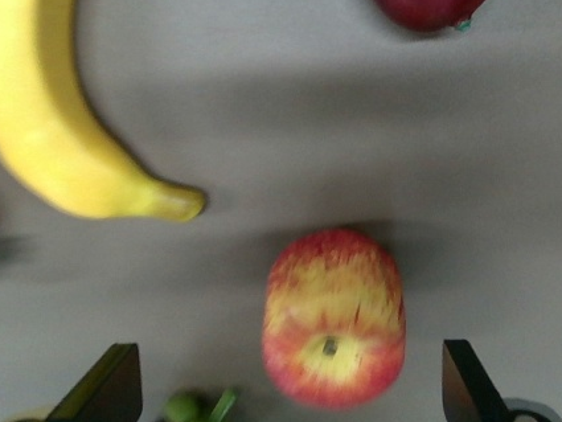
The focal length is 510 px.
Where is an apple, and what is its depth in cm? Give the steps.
Position in the image: (332, 337)
Edges: (333, 229), (333, 408)
Span in pixels = 408 - 229 = 179 px
Actual span ≈ 7.8 cm
Distance from the camera = focal length * actual span / span in pixels = 510 * 7.8 / 179 = 22.2 cm
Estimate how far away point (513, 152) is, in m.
0.247
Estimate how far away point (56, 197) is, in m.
0.230
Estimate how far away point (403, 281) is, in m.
0.270
